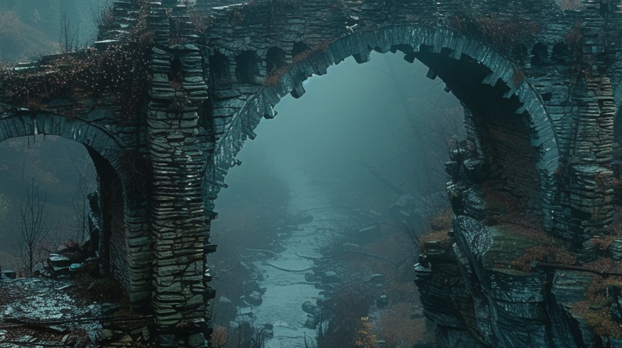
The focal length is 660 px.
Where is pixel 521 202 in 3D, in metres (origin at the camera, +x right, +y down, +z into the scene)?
(5.33, 0.72, 16.32)

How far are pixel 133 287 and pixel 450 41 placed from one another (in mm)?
7984

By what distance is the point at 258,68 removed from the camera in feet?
39.8

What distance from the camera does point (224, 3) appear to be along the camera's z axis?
13.0 meters

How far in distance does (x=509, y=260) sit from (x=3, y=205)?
21.4 m

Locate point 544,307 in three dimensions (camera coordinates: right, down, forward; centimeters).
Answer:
(509, 291, 1410)

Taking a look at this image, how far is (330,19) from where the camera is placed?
41.7ft

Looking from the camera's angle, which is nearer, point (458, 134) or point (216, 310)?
point (216, 310)

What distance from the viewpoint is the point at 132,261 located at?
11.5 meters

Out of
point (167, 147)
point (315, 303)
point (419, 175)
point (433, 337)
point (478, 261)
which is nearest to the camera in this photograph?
point (167, 147)

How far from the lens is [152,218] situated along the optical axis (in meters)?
11.2

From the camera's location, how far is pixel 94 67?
36.2 feet

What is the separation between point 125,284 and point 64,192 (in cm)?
1967

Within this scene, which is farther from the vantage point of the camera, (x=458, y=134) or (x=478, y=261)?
(x=458, y=134)

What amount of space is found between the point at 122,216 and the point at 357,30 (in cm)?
565

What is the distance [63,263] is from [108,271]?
1.41 metres

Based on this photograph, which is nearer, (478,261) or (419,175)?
(478,261)

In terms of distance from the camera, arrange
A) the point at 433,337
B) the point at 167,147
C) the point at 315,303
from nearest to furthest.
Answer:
the point at 167,147
the point at 433,337
the point at 315,303

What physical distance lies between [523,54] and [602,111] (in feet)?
7.63

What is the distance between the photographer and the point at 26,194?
94.9 feet

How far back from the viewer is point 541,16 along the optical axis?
573 inches

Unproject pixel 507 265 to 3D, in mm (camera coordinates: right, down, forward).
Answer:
(4390, 2040, 14465)

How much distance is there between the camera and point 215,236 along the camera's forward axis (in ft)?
104
